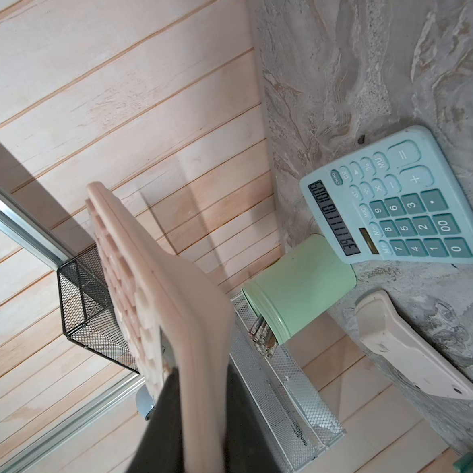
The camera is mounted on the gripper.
the teal calculator at (385, 199) range from camera: 26.2 centimetres
